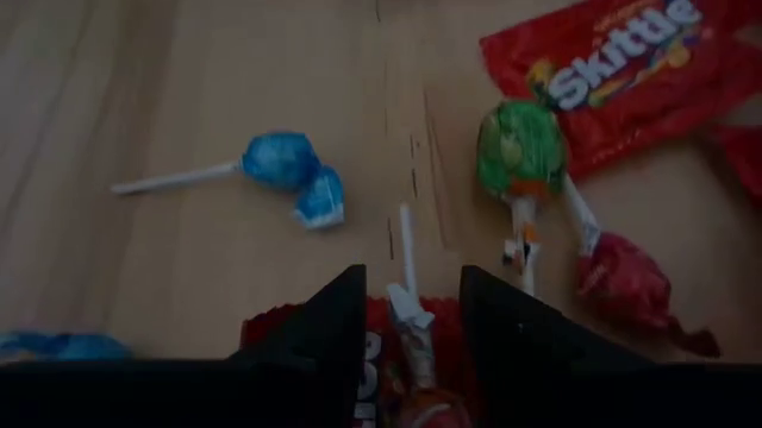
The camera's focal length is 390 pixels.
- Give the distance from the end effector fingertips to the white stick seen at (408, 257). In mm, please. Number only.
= 14
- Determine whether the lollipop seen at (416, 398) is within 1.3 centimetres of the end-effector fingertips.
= no
